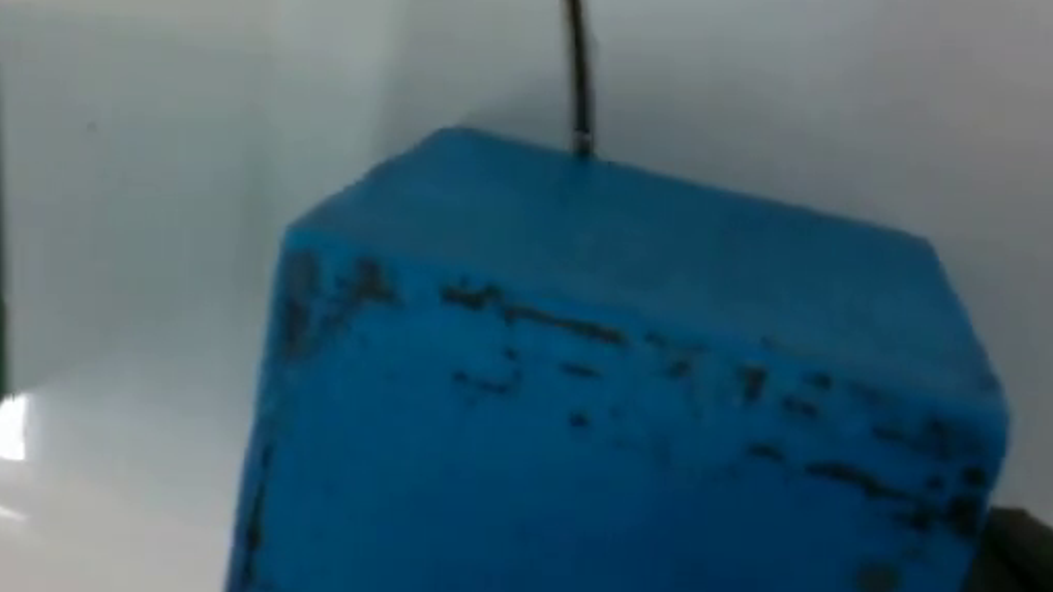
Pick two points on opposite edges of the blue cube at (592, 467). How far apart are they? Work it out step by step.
Real span ≈ 5.0 cm
Endpoints: (259, 414), (978, 530)
Apparent span = sqrt((978 - 259)^2 + (530 - 414)^2) = 728 px
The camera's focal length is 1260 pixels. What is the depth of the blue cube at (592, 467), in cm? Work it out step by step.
Distance from the camera = focal length * real span / apparent span = 1260 * 5.0 / 728 = 8.7 cm
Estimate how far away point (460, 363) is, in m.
0.088
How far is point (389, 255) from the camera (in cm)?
8.8
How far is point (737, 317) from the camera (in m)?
0.090
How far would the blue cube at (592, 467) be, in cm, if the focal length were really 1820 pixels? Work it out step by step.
Distance from the camera = focal length * real span / apparent span = 1820 * 5.0 / 728 = 12.5 cm
